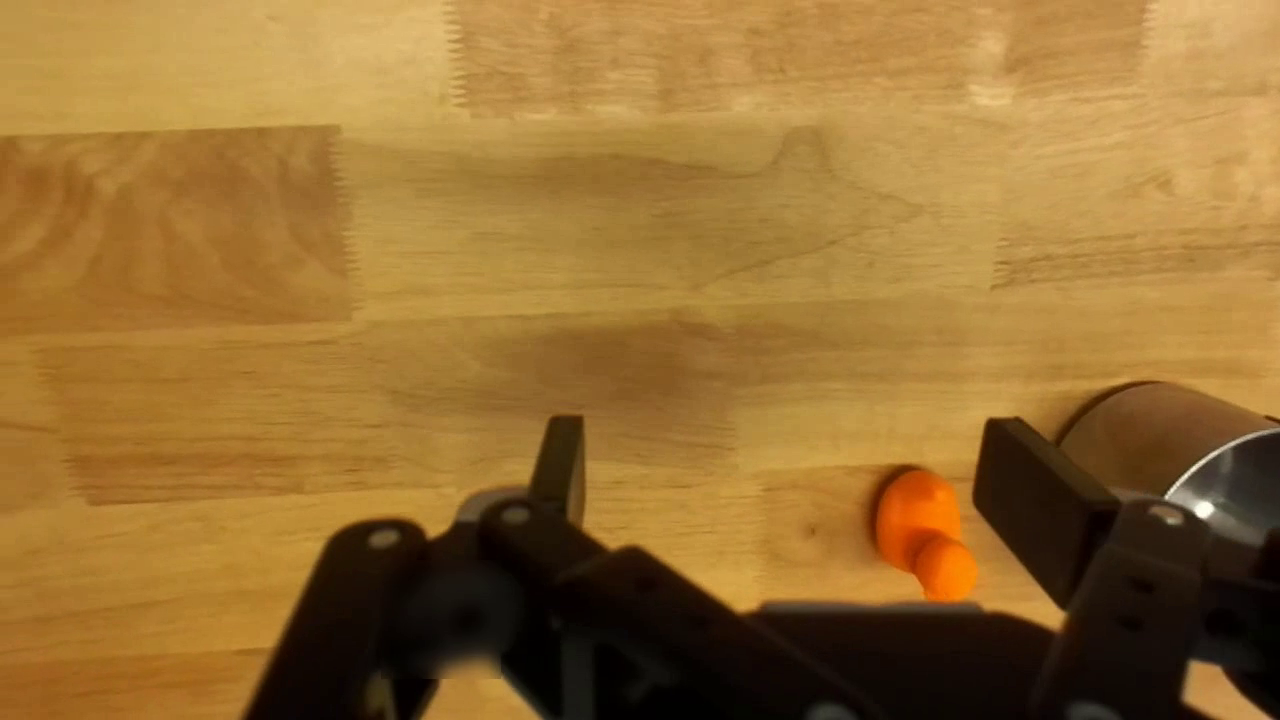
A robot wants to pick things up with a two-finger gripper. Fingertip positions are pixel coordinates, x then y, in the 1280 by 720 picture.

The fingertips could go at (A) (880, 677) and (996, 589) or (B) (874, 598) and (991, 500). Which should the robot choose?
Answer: B

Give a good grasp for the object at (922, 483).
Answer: [[874, 560], [973, 518]]

